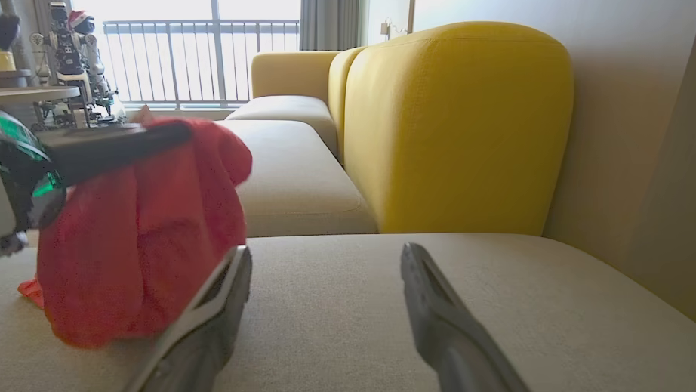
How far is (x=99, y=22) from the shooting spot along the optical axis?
11.673ft

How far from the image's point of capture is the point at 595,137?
637 millimetres

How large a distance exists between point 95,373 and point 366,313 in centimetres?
23.7

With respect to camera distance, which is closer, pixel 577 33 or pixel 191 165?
pixel 191 165

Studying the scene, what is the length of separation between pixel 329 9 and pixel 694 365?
3790 millimetres

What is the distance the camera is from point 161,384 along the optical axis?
6.3cm

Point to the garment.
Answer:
[137, 246]

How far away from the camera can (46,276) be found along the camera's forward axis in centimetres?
23.9

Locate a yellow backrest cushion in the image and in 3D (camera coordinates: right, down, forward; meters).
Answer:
(455, 127), at (0.186, -0.118, 0.675)

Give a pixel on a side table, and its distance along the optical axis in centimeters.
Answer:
(18, 99), 177.7 centimeters

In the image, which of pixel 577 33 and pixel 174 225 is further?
pixel 577 33

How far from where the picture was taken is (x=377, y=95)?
0.89 metres

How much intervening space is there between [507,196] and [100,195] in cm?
65.5

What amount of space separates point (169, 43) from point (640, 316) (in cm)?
429.0

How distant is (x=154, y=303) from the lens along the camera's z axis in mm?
285

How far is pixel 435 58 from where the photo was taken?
2.154 feet

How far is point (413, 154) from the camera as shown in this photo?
0.70 metres

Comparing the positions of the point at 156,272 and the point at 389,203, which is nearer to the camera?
the point at 156,272

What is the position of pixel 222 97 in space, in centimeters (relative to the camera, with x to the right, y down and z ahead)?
(-133.8, -104.8, 395.0)

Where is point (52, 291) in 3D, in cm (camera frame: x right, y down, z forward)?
(-20.9, 6.7, 24.2)
